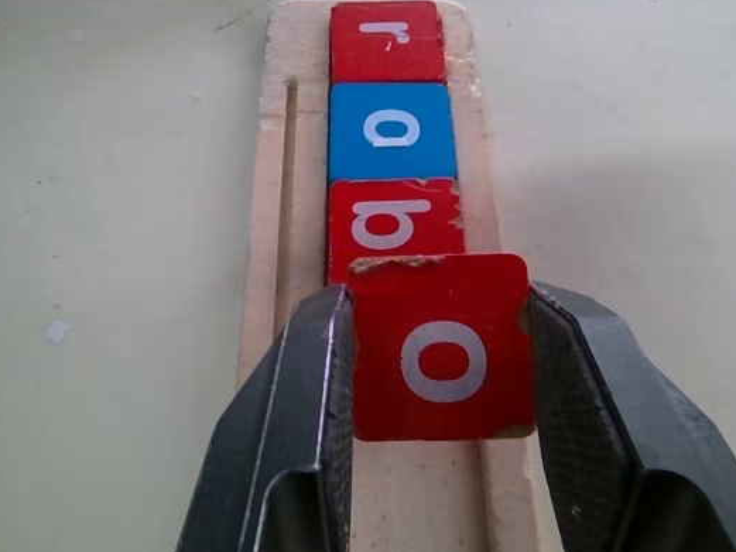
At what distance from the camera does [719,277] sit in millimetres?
143

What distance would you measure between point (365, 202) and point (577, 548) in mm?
87

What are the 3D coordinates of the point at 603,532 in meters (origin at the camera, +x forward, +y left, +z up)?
(0.063, -0.027, -0.029)

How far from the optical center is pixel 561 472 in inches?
3.05

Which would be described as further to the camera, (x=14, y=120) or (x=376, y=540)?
(x=14, y=120)

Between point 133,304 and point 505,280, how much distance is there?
0.09 meters

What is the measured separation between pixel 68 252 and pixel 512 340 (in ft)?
0.37

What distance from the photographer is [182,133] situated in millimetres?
156

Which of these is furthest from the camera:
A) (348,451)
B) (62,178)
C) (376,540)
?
(62,178)

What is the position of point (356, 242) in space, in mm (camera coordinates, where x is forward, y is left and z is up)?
(130, 3, 8)

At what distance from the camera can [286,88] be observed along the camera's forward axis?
0.522 feet

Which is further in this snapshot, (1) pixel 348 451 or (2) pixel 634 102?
(2) pixel 634 102

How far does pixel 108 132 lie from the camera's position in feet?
0.51

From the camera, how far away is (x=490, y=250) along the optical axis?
139 millimetres

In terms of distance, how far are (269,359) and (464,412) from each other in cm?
3.8

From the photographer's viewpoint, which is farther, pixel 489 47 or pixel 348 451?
pixel 489 47

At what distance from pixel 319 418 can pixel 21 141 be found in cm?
14.1

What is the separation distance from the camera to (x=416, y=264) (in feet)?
0.32

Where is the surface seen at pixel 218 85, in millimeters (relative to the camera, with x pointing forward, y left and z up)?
(164, 44, 57)

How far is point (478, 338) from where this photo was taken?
0.10m

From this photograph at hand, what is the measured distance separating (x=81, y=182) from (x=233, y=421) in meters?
0.11

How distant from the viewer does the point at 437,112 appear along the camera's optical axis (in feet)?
0.49

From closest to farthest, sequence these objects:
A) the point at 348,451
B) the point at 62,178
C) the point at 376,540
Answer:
the point at 348,451 < the point at 376,540 < the point at 62,178
